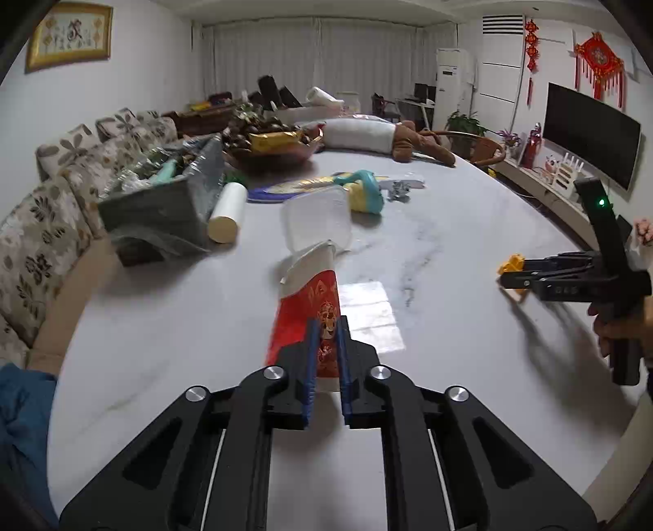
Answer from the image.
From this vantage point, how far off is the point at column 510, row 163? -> 225.7 cm.
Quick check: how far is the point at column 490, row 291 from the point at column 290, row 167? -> 40.4 cm.
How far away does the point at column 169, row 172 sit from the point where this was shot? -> 24.3 cm.
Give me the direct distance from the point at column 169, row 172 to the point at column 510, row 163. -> 332.8 cm.
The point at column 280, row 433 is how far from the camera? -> 13.4 cm.
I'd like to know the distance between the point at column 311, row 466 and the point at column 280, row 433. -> 3.0 cm.
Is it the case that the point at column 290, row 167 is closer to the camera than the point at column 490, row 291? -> Nope.
